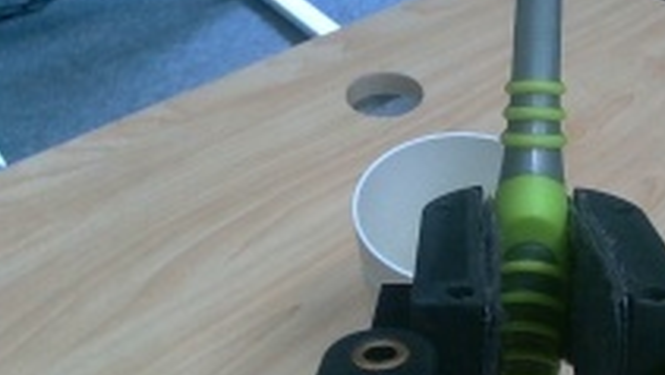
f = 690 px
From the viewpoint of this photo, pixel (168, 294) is 0.343 meters away.
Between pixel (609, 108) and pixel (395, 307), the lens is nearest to pixel (395, 307).
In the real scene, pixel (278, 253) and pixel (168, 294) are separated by 0.055 meters, point to point.
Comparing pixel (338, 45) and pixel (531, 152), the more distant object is pixel (338, 45).
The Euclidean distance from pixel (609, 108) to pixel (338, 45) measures 0.191 meters.
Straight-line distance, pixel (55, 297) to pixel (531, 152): 0.300 meters.
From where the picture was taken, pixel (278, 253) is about 0.356 meters away.
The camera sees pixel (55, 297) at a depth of 0.350 meters.
